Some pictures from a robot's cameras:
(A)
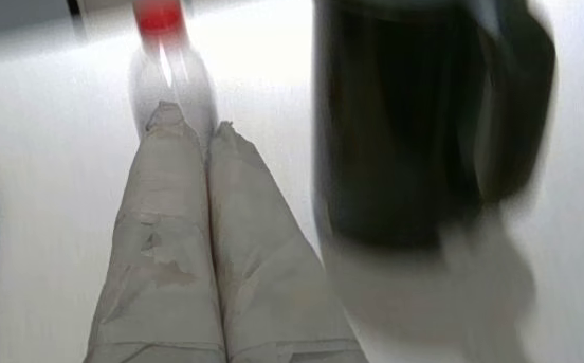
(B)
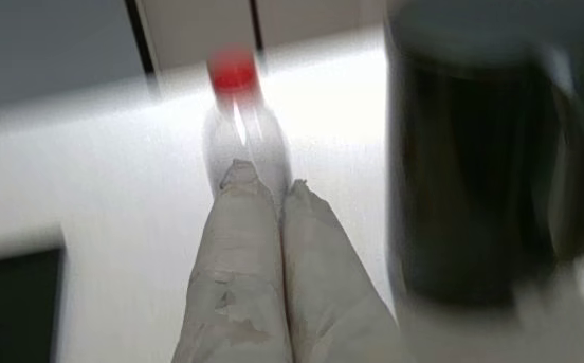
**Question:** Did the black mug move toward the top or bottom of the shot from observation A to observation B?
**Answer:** bottom

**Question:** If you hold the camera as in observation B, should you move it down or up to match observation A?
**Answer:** down

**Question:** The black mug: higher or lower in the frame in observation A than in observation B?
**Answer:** higher

